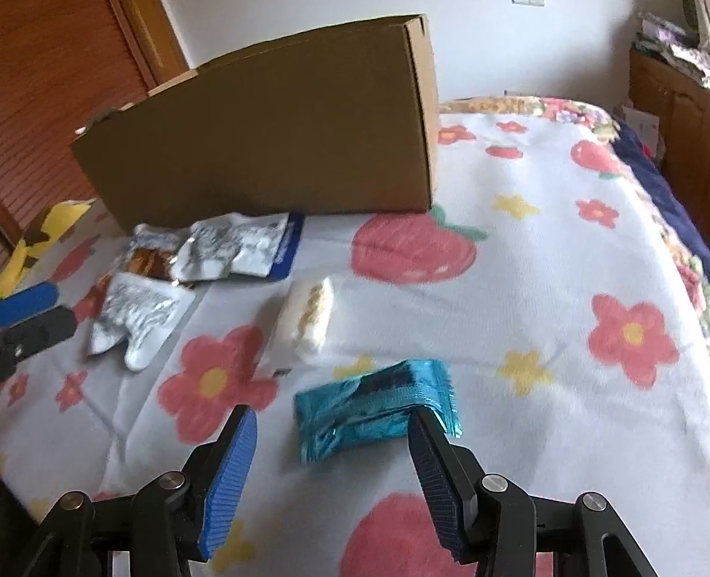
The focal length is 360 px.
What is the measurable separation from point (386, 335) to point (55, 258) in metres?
0.456

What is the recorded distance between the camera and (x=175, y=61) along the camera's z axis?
1.627m

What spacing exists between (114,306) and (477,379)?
217 millimetres

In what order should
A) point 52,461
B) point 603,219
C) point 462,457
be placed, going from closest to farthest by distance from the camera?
point 462,457
point 52,461
point 603,219

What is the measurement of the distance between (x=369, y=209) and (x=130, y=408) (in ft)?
0.647

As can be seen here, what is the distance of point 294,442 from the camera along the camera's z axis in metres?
0.136

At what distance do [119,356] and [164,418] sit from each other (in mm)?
72

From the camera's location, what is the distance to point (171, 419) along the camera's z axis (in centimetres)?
15.2

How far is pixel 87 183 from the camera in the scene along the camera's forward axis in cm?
76.1

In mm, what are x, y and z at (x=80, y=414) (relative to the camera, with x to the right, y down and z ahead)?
(-173, 75, 163)

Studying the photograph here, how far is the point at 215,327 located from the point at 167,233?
13.4cm

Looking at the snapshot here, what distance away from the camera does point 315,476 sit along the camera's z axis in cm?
12.4

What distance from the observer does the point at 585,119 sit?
2.874ft

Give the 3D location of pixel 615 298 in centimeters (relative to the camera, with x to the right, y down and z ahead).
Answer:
(14.2, 0.2, 15.4)

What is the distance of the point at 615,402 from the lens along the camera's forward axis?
0.117m

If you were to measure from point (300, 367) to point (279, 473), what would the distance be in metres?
0.052

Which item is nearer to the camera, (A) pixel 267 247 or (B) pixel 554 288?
(B) pixel 554 288

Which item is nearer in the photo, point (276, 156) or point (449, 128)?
point (276, 156)

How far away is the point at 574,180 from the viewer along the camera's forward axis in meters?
0.237

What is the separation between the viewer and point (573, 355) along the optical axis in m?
0.138

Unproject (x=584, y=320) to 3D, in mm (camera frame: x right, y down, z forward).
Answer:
(115, 13, 150)

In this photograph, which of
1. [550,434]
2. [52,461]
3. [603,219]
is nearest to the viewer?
[550,434]

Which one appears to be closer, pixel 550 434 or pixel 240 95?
pixel 550 434
